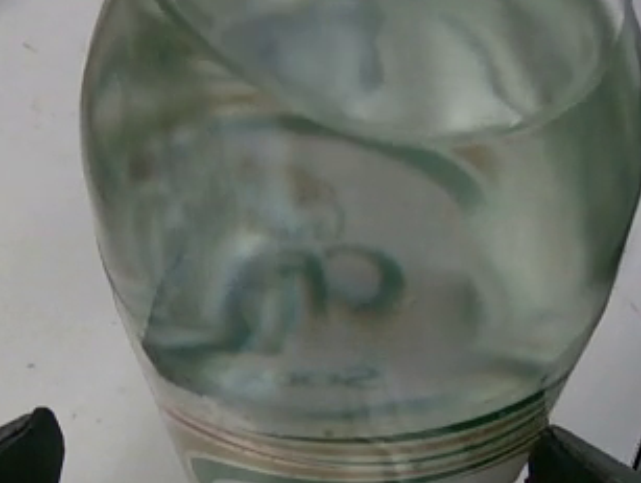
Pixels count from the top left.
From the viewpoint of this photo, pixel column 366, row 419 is 9.7 centimeters away.
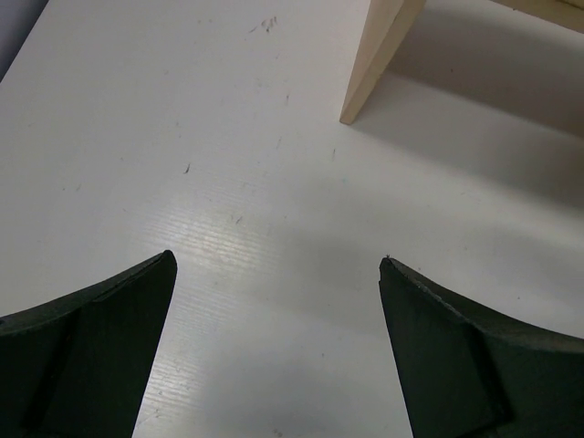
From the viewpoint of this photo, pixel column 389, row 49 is 30.1 centimeters away.
